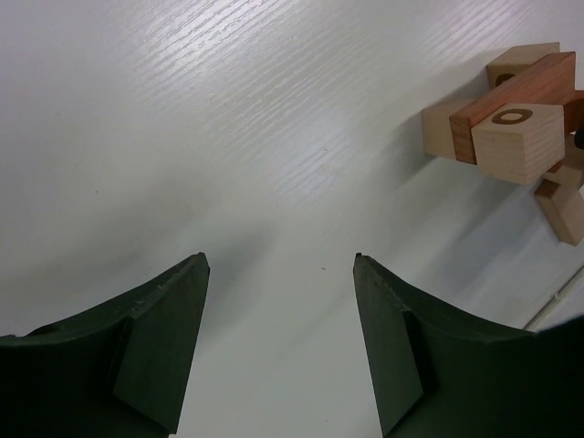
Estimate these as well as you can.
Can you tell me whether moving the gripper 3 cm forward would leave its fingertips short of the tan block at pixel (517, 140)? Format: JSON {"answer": true}
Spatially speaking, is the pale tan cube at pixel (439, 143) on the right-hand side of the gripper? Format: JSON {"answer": true}
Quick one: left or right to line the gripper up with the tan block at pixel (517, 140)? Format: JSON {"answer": "right"}
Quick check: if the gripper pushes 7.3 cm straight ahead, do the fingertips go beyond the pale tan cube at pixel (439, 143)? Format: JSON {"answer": false}
